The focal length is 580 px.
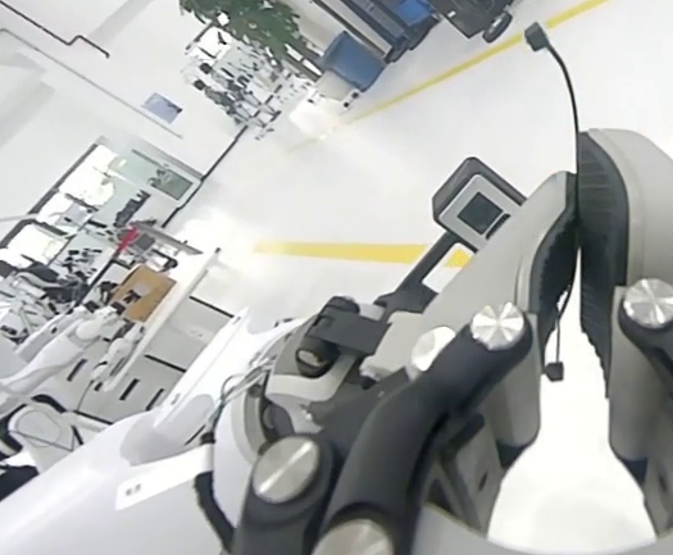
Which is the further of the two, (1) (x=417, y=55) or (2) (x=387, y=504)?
(1) (x=417, y=55)

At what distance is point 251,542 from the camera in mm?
77

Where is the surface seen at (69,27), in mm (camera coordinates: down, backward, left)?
(-2536, -6748, 2456)

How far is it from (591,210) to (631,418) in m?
0.038

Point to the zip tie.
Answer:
(568,85)

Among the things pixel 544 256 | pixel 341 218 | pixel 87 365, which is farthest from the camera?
pixel 341 218

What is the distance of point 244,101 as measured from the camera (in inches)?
260.84

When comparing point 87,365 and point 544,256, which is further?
point 87,365

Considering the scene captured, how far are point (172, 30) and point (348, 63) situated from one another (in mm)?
2175

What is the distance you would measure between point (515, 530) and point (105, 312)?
2.696 meters

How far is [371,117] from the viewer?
4828 millimetres

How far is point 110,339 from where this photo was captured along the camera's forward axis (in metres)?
2.971

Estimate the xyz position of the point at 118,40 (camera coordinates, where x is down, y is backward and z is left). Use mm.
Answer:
(-2454, -6746, 2063)

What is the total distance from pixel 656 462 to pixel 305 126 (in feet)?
20.437

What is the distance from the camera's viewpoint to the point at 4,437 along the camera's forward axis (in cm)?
290.1

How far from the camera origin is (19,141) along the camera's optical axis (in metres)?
6.680

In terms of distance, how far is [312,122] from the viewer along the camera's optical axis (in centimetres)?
601.4

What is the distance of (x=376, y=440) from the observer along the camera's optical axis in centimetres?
7.8
